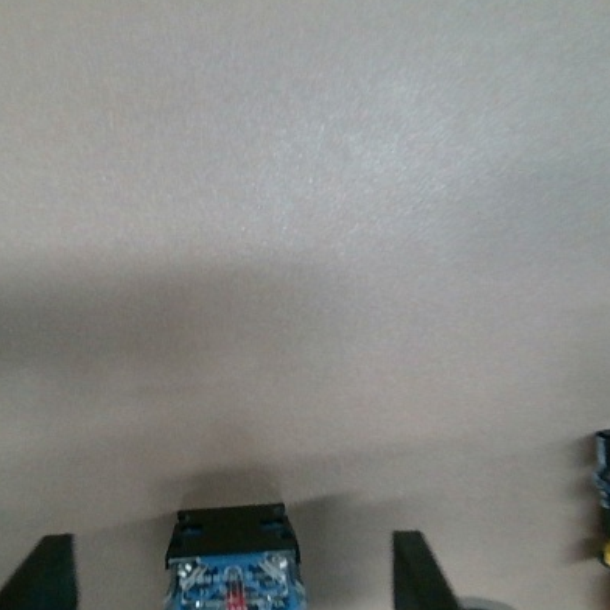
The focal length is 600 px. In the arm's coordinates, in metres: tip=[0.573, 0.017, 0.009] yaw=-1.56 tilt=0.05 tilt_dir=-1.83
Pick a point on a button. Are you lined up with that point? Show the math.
Button: at (234, 607)
Going straight down, the gripper lands at: (233, 548)
Offset right in the picture ≈ 0.000 m
Offset up in the picture ≈ -0.008 m
Picture right, in the arm's axes = (cos(yaw), sin(yaw)) = (cos(-1.56), sin(-1.56)) = (0.011, -1.000)
Picture up, in the arm's axes = (-sin(yaw), cos(yaw)) = (1.000, 0.011)
Move = offset right · picture right + offset up · picture up = 0.000 · (0.011, -1.000) + (-0.008) · (1.000, 0.011) = (-0.008, 0.000) m
New position = tip + move = (0.573, 0.017) + (-0.008, 0.000) = (0.565, 0.017) m
Length of the move = √((-0.008)² + 0.000²) = 0.008 m
Lined up (within 0.02 m)? 0.008 < 0.02, so yes
